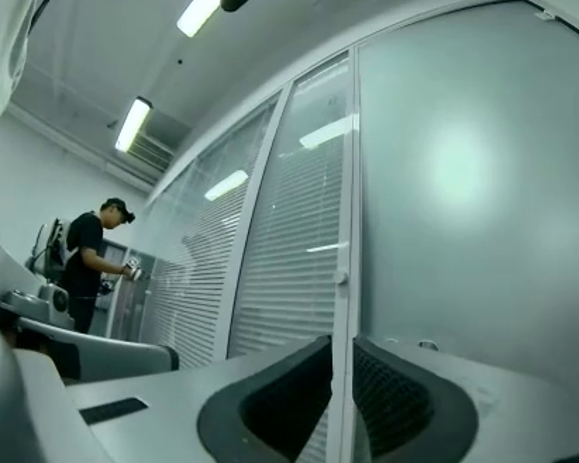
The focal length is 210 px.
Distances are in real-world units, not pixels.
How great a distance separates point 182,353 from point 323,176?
37.26 inches

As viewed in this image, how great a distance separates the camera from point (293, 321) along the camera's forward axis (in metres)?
0.49

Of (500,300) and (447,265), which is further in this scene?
(447,265)

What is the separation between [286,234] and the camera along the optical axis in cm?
62.5

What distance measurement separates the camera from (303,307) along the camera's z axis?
48.1cm

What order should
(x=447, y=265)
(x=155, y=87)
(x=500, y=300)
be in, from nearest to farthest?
(x=500, y=300) < (x=447, y=265) < (x=155, y=87)

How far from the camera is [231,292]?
71.4cm

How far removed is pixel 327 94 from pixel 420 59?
15.70 inches

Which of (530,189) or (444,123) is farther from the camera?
(444,123)

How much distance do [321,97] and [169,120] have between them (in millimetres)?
3628

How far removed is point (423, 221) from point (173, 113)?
4.10 metres

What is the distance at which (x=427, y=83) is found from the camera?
47.2 cm

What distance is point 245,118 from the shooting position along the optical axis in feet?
4.75

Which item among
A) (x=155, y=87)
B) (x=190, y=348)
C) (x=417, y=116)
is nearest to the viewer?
(x=417, y=116)

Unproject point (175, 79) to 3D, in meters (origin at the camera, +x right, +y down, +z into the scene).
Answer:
(-1.734, -2.145, 2.612)

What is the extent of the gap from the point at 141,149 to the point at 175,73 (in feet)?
5.39

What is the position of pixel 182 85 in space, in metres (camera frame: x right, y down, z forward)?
(-1.647, -2.097, 2.699)

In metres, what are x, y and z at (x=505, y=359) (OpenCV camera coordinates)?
(0.304, 0.196, 0.184)

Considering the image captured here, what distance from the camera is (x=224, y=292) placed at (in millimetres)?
742

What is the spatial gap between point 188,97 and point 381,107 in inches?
134.58

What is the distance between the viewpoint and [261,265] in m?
0.66

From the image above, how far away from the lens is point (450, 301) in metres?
0.28

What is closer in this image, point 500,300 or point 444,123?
point 500,300
